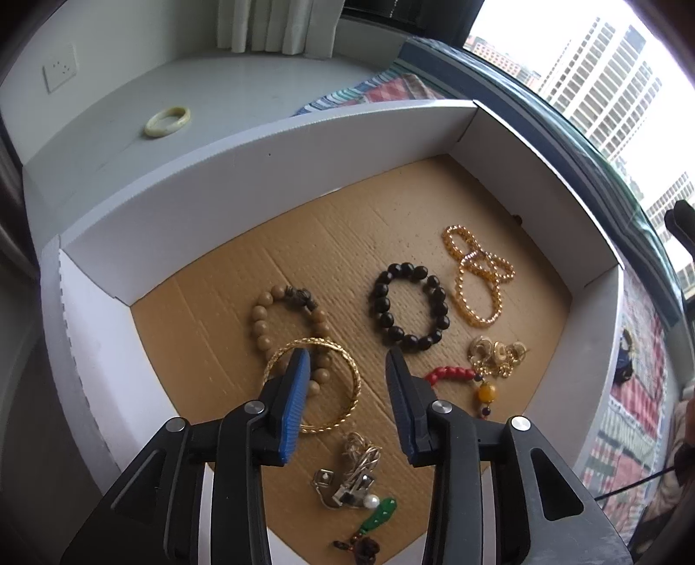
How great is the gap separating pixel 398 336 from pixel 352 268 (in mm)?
68

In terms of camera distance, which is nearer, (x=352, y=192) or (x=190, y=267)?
(x=190, y=267)

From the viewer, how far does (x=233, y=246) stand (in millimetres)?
211

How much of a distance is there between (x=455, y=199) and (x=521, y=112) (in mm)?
383

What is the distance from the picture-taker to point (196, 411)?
0.505 feet

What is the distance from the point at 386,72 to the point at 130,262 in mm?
620

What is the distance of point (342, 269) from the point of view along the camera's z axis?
224 mm

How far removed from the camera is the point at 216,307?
0.188m

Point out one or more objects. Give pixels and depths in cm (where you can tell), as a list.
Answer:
- white box (244,174): 16.2 cm
- gold bangle (343,417)
- tan bead bracelet (264,326)

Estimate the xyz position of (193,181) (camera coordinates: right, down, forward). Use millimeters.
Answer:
(-93, -65, 136)

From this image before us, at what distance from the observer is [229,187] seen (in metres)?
0.163

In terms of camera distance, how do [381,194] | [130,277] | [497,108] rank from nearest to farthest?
[130,277] → [381,194] → [497,108]

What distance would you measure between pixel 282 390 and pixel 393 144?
0.841ft

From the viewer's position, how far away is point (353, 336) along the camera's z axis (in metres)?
0.201

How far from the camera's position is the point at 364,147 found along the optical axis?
0.735 ft

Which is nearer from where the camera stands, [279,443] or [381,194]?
[279,443]

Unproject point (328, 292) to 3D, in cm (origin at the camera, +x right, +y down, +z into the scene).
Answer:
(-1.3, 0.4, 21.2)

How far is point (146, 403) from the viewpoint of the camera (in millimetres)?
115
